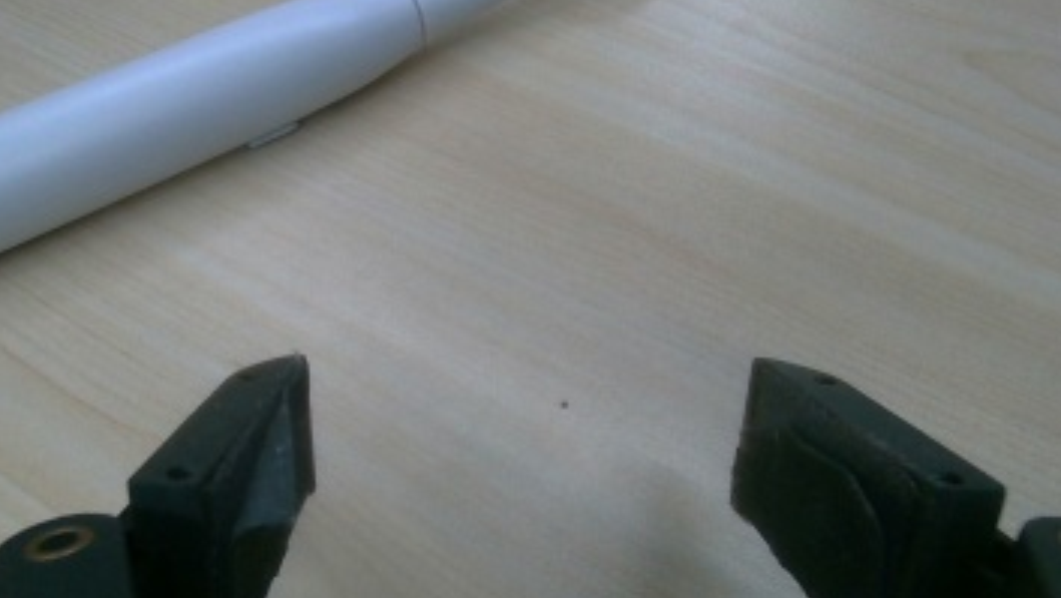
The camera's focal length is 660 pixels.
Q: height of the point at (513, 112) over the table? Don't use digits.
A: zero centimetres
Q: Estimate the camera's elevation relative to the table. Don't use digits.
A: thirteen centimetres
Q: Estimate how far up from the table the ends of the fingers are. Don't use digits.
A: two centimetres
